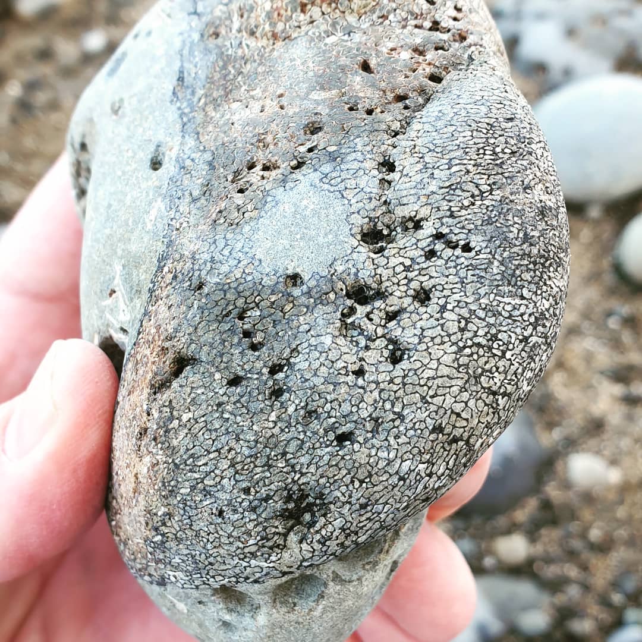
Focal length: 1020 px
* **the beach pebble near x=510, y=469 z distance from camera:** 480 mm
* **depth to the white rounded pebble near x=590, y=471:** 485 mm
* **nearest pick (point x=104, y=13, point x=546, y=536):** Point x=546, y=536
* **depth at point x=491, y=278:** 296 mm
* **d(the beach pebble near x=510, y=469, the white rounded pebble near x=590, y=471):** 39 mm
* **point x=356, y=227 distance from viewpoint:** 301 mm
